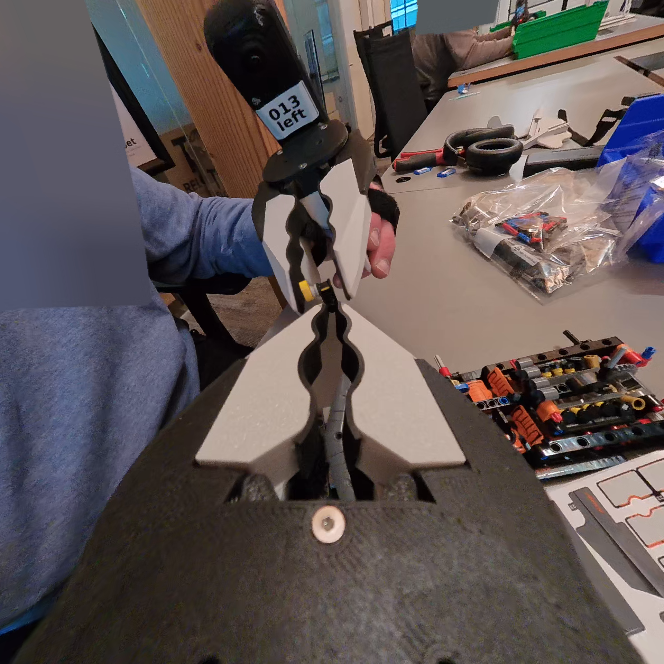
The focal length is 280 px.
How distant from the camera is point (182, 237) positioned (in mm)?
377

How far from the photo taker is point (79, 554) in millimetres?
227

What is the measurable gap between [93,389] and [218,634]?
291 millimetres

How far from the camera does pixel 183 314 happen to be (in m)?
1.746

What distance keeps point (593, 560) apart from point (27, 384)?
40.3 cm

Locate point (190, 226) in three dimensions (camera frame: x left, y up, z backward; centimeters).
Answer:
(19.3, 14.5, -38.1)

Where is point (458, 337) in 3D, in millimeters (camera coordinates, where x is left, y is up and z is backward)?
(-129, -6, -284)

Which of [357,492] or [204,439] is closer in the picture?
[204,439]

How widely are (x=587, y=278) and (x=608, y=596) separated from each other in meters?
0.279

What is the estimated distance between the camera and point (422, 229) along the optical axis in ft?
1.491

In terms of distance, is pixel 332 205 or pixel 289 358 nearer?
pixel 289 358

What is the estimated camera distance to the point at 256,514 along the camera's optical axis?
5.0 centimetres

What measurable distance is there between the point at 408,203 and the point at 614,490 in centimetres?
50.8

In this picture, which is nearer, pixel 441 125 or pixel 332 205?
pixel 332 205

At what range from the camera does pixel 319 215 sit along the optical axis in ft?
0.715

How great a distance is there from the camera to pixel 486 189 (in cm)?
50.0

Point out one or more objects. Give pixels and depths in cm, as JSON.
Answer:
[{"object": "yellow bush", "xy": [306, 289], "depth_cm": 14.9}, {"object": "blue bin", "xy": [639, 136], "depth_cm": 35.5}]

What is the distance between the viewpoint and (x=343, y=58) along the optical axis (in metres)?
3.466
